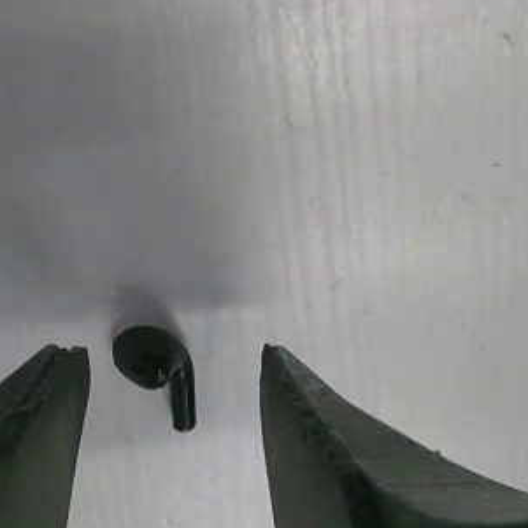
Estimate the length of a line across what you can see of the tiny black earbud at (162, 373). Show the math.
Physical span ≈ 1.3 cm
Edges: (148, 388), (186, 352)
Span in the image = sqrt((186 - 148)^2 + (388 - 352)^2) = 52 px
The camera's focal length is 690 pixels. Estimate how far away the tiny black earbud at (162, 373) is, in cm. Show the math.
Depth = focal length * physical span / span in the image = 690 * 1.3 / 52 = 17.2 cm
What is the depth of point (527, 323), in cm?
17.2
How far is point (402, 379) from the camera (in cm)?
17.7
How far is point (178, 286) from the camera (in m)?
0.162
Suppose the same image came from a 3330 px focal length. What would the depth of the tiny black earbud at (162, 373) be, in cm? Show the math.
Depth = focal length * physical span / span in the image = 3330 * 1.3 / 52 = 83.2 cm
